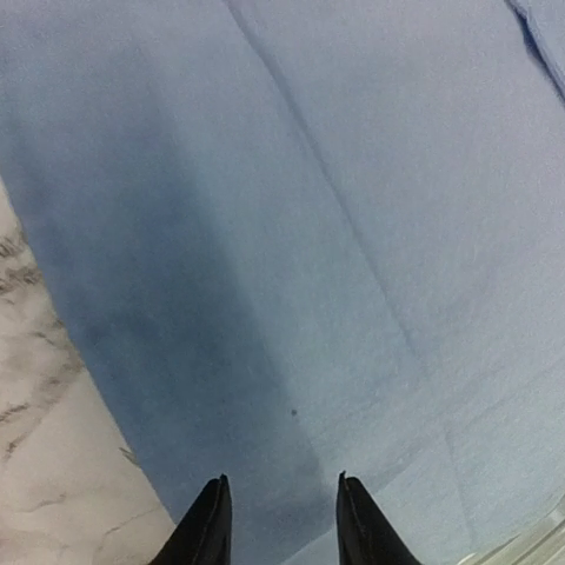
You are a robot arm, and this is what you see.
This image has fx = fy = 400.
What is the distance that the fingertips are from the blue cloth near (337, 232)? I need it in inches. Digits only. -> 3.1
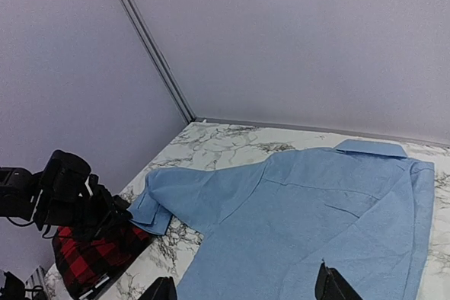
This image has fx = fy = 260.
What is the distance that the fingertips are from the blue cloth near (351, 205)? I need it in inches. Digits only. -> 14.2
